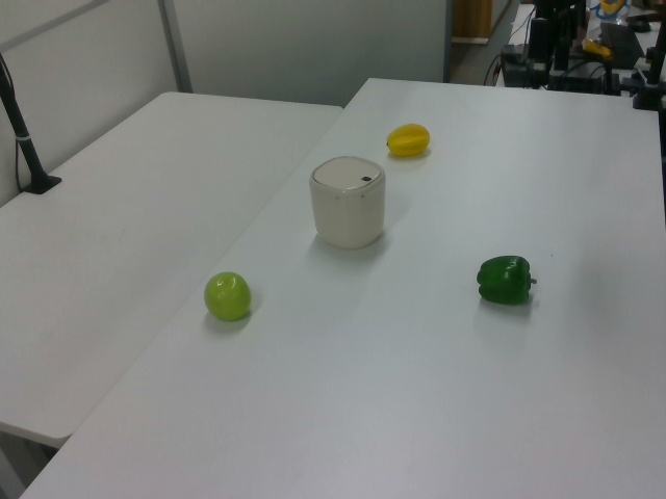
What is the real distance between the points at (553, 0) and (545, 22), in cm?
4.0
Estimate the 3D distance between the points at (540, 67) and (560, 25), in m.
0.065
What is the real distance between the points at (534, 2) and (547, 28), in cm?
5.9
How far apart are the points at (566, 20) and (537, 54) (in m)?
0.087
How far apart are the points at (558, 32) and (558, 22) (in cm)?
1.8
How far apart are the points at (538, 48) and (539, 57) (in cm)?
3.2
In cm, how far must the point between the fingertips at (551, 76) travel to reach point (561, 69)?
4.3
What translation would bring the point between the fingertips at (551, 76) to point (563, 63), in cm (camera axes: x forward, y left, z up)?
2.2, -2.8, 2.7
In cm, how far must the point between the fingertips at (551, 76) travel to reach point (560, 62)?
4.5
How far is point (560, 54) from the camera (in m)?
1.051
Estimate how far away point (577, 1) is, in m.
0.946
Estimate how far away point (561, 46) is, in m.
1.045
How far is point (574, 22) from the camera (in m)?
1.030
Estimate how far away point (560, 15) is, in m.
0.971
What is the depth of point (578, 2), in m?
0.949
